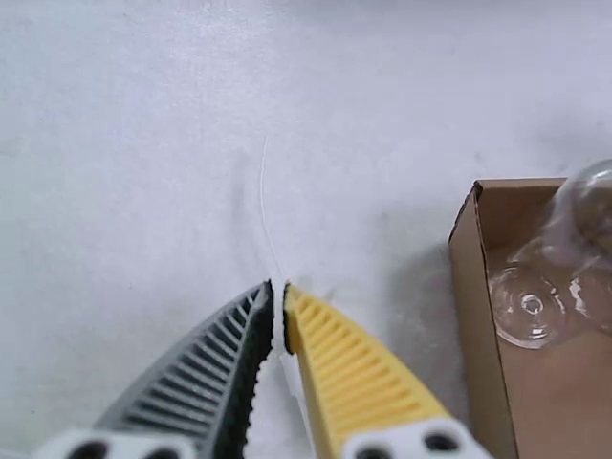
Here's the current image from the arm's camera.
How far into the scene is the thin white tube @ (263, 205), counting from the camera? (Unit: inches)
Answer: ~8.7in
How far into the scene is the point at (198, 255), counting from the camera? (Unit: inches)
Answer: ~8.2in
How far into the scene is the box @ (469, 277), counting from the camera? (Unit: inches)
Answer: ~7.1in
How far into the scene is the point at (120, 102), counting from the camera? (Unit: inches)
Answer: ~10.1in
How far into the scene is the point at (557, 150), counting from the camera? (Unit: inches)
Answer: ~9.3in
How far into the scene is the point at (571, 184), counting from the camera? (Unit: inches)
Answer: ~5.4in
